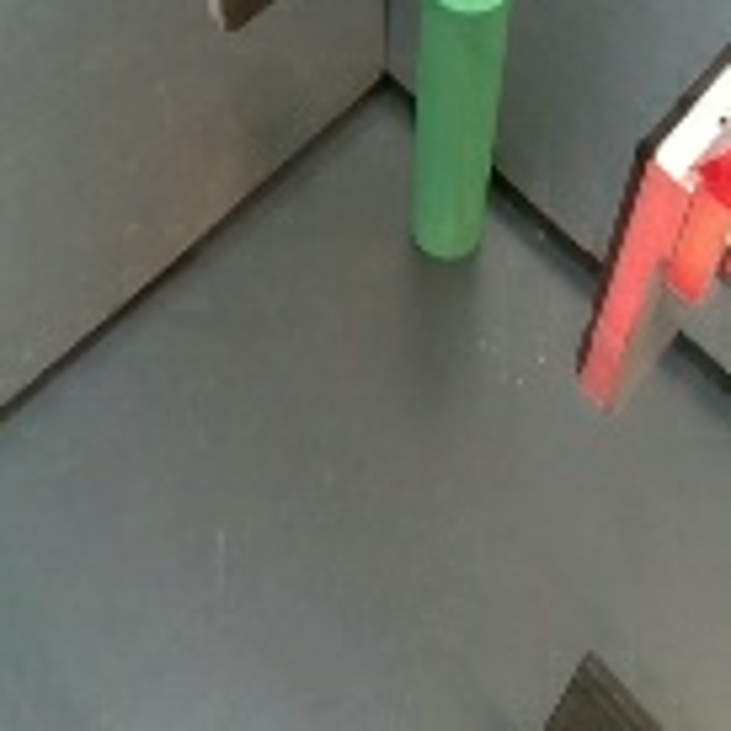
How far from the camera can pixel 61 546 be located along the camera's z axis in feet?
1.011

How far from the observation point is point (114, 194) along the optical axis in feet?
1.122

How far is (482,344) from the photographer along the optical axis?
0.348m

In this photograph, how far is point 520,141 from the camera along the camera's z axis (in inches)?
14.55

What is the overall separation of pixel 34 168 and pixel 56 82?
2.7cm

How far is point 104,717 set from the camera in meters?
0.282

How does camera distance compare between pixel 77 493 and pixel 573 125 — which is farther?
pixel 573 125

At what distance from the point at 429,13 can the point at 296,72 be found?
10.3 cm

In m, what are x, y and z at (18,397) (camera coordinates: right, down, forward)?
(-0.139, 0.009, 0.335)

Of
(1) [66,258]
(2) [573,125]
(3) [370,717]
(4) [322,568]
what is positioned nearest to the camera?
(3) [370,717]

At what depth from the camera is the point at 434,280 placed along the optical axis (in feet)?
1.189

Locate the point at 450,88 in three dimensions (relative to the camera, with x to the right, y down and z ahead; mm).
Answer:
(32, -78, 308)

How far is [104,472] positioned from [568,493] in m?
0.177

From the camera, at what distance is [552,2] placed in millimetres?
362

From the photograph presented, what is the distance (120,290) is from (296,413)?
0.084 metres

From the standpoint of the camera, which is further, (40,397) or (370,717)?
(40,397)

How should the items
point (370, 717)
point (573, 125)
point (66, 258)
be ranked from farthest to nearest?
point (573, 125) → point (66, 258) → point (370, 717)

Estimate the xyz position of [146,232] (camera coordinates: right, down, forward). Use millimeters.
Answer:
(-92, -42, 351)

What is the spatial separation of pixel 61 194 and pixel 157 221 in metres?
0.040

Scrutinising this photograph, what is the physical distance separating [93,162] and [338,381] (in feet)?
0.394

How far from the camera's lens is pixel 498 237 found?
373mm

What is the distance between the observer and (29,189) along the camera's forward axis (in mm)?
324

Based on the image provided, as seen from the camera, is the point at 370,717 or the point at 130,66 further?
the point at 130,66
